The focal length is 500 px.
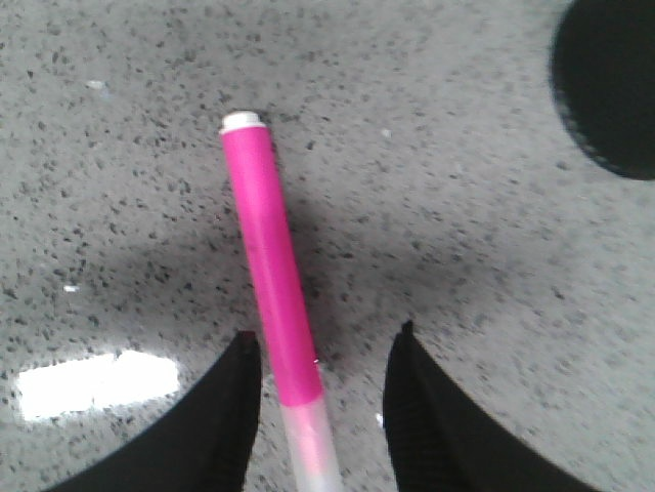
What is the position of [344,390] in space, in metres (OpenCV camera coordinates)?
(0.006, 0.060, 0.186)

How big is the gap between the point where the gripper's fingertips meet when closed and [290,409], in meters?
0.064

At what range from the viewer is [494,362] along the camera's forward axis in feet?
0.644

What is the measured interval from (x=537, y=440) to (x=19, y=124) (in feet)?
0.718

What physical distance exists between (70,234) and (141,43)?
68mm

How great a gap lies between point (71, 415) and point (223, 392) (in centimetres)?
10.9

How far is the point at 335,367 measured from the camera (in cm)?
18.6

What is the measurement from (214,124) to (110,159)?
0.036 meters

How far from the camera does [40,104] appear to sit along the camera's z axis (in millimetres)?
166

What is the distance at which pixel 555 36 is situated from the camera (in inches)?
7.94

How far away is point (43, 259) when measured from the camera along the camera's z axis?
0.546ft

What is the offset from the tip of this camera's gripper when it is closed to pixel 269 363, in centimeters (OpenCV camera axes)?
(-2.1, 1.6, 6.5)

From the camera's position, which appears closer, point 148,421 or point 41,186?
point 148,421

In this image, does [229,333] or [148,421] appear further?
[229,333]

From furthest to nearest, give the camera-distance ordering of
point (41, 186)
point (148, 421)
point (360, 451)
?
1. point (360, 451)
2. point (41, 186)
3. point (148, 421)

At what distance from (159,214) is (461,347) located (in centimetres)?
12.2

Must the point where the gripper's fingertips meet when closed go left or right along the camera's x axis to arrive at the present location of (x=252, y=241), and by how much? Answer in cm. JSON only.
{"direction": "left", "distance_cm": 2.5}

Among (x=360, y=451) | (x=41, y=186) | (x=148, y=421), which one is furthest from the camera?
(x=360, y=451)

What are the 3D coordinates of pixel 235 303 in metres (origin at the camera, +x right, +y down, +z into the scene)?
(-0.033, 0.028, 0.179)

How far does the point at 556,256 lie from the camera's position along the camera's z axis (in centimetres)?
20.1

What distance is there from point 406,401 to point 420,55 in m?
0.132

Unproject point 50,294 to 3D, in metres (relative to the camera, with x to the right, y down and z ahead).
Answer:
(-0.091, 0.023, 0.167)

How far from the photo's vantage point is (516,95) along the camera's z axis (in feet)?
0.651

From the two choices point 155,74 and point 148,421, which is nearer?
point 148,421

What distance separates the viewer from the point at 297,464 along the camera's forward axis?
17.6cm

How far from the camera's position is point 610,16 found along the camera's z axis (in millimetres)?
202

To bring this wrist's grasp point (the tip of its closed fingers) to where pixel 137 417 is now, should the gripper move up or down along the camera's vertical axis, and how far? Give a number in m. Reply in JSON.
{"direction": "down", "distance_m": 0.032}
